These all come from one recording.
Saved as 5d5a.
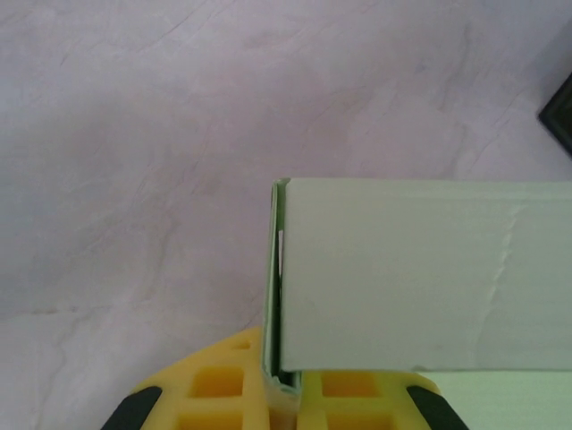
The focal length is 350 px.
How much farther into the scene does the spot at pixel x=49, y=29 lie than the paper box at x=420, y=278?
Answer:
about 0.124 m
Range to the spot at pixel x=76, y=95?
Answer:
about 0.179 m
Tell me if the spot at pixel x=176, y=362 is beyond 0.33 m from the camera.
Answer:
no
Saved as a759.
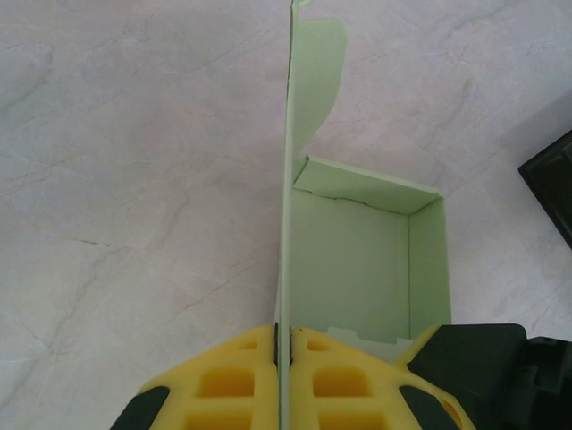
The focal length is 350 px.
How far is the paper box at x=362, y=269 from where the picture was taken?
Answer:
about 0.254 m
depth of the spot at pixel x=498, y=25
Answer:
about 0.353 m
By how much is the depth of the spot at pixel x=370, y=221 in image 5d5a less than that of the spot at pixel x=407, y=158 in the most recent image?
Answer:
0.230 m
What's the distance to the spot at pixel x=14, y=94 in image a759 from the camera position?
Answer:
about 0.236 m
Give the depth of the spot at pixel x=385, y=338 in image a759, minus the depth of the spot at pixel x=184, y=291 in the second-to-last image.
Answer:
0.067 m
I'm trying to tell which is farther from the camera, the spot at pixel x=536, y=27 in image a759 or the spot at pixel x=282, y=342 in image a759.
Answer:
the spot at pixel x=536, y=27 in image a759
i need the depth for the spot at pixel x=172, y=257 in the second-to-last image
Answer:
about 0.176 m
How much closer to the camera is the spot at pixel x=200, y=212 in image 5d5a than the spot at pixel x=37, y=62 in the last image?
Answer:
0.059 m
